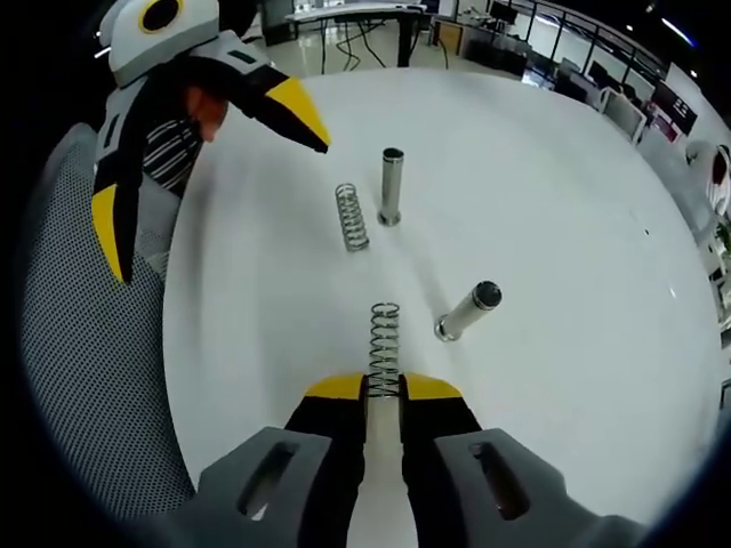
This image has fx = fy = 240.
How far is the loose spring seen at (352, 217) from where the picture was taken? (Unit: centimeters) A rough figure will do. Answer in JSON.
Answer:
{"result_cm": 17}
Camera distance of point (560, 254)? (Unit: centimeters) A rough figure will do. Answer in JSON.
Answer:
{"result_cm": 16}
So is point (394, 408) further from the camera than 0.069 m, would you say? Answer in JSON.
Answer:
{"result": true}
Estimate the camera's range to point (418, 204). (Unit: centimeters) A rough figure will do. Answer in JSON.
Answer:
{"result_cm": 18}
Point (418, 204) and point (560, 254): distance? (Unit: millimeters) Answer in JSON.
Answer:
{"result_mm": 133}
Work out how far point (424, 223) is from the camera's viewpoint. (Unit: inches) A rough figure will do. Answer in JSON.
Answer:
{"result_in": 7}
